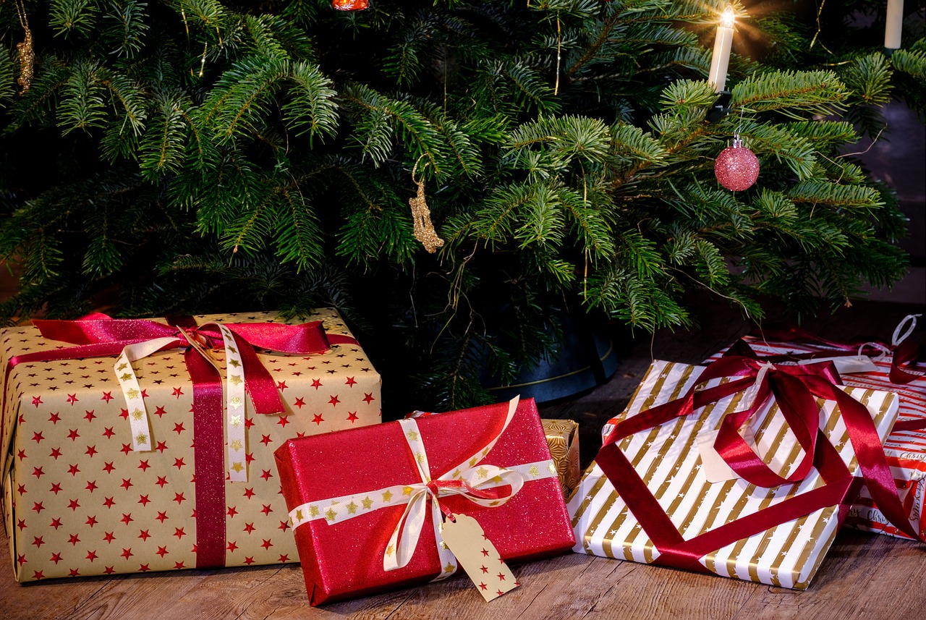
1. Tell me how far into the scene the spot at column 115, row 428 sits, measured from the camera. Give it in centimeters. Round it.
104 centimeters
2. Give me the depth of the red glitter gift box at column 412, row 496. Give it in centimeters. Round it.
105 centimeters
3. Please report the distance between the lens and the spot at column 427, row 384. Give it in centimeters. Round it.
125 centimeters
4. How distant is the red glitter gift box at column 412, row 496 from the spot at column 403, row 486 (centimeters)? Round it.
1 centimeter
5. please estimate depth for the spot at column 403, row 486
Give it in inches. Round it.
41 inches
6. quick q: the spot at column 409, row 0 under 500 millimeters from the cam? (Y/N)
N
